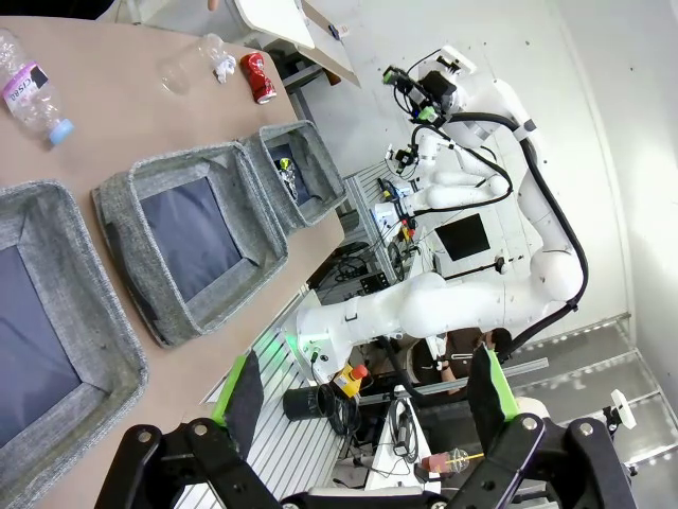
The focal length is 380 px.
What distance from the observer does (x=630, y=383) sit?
244.2 centimetres

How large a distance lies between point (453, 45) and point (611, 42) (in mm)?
1407

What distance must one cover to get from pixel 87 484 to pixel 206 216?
1.424 ft

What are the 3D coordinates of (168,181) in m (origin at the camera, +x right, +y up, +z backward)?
(-0.260, 0.120, -0.529)

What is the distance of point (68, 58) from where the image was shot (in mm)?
380

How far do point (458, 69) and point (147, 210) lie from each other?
622mm

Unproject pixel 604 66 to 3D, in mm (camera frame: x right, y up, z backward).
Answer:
(2016, 1502, -2184)

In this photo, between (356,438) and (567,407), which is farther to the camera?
(567,407)

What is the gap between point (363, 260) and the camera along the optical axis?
235.9cm

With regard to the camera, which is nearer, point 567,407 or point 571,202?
point 567,407

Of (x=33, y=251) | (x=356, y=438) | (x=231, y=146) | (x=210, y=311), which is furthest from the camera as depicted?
(x=356, y=438)

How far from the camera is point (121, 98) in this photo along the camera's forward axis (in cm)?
47.2

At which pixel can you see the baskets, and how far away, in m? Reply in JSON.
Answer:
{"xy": [132, 249], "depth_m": 0.397}

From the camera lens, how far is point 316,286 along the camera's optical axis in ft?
7.927

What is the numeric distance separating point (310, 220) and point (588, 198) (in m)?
3.214

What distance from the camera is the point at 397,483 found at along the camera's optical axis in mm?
1029

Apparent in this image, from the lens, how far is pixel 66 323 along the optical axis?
0.325m

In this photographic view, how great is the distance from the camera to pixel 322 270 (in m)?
2.444
